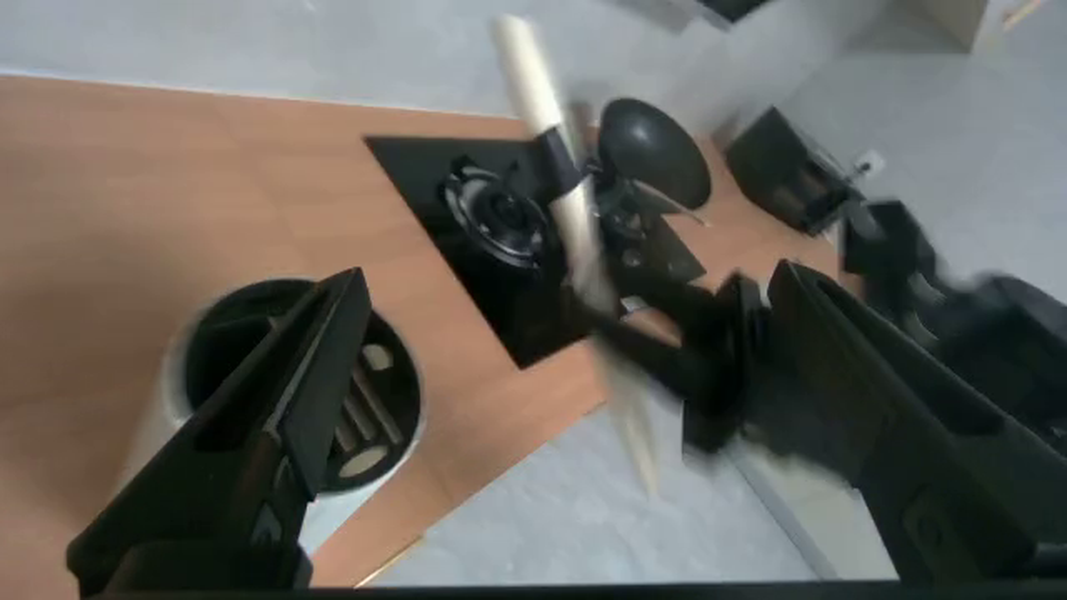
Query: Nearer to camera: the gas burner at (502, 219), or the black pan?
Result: The gas burner
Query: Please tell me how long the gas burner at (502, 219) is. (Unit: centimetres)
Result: Approximately 18.6 centimetres
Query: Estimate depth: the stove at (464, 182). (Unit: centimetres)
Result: Approximately 80.8 centimetres
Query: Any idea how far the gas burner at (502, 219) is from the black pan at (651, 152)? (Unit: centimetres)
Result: Approximately 42.5 centimetres
